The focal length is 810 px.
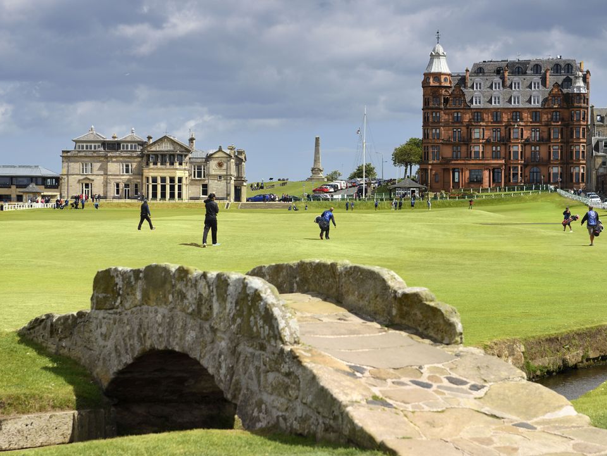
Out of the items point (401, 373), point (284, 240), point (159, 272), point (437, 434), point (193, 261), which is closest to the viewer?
point (437, 434)

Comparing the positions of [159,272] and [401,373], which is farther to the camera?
[159,272]

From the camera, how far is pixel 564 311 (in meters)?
22.3

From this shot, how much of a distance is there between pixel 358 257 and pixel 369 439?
94.6 feet

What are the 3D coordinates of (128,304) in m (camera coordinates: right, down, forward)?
(-3.61, 1.58, 16.56)

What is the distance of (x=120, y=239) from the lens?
142 ft

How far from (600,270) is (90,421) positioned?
2500 cm

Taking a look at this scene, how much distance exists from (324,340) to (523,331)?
26.7ft

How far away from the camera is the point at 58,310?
21.2 metres

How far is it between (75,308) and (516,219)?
6279cm

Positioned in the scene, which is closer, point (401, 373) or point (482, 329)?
point (401, 373)

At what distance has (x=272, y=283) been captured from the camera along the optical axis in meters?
17.9

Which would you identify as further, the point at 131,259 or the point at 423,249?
the point at 423,249

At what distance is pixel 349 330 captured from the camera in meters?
13.7

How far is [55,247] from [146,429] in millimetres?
25085

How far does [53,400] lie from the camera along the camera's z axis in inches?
630

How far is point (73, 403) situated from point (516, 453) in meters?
9.96

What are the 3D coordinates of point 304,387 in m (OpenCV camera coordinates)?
(0.01, 2.16, 10.92)

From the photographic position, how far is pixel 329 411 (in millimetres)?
10291

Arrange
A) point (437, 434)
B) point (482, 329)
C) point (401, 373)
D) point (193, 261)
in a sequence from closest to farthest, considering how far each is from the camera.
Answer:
point (437, 434)
point (401, 373)
point (482, 329)
point (193, 261)

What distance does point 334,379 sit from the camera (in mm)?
10729

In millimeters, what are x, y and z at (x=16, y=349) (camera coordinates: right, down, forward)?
(-6427, 2728, 18038)

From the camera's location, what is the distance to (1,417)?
600 inches
